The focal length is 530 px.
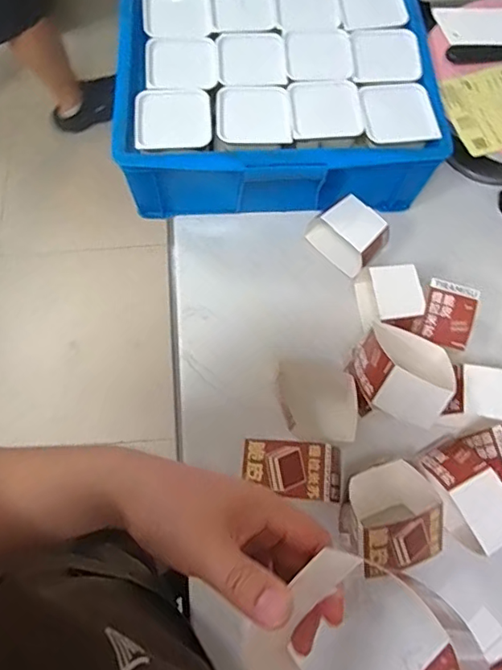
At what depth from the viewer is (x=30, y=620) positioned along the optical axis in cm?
30.2

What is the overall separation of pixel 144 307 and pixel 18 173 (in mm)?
719

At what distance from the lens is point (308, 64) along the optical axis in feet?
2.254

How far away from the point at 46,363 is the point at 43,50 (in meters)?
0.923

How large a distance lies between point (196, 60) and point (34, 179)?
1.278 metres

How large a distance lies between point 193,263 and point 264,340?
0.154m

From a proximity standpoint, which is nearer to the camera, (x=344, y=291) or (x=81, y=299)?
(x=344, y=291)

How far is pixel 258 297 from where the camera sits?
75.0 cm

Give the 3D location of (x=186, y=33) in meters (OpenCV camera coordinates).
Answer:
(-0.091, -0.423, 0.703)

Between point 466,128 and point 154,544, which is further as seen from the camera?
point 466,128

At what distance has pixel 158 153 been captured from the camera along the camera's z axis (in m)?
0.643

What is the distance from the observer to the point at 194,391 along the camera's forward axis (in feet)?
2.314

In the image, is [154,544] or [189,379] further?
[189,379]

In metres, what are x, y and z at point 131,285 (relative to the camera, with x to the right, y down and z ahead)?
(-0.361, -0.153, 1.594)

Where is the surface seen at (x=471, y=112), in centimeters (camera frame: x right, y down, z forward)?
(29.6, -29.9, 68.5)

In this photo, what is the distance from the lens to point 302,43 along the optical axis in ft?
2.312

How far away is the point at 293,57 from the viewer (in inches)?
27.29

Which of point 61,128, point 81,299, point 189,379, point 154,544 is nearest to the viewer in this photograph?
point 154,544

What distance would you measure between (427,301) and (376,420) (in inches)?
6.74

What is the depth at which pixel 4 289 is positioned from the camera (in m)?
1.683

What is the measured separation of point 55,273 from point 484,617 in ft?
4.771

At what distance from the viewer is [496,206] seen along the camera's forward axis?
2.606 feet

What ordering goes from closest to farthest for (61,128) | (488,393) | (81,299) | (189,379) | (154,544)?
(154,544) < (488,393) < (189,379) < (81,299) < (61,128)
